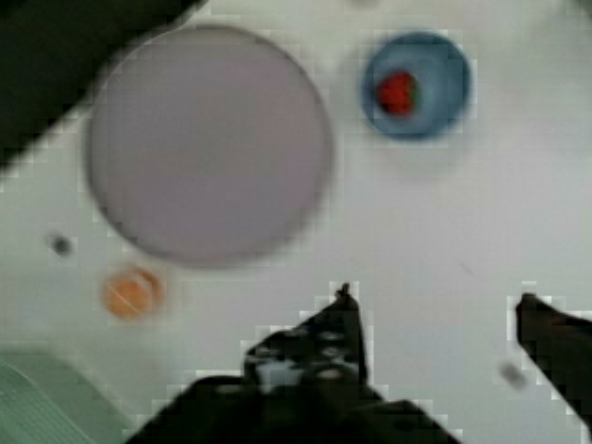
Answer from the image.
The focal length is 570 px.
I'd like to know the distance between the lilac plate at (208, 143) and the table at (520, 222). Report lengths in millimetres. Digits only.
315
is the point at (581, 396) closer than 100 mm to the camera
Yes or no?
No.
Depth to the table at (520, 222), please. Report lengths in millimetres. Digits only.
545
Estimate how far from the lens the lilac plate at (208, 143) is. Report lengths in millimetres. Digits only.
558
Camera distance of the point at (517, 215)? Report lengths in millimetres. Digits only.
545
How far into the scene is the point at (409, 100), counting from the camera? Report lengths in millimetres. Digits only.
552
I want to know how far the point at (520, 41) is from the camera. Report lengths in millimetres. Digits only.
553
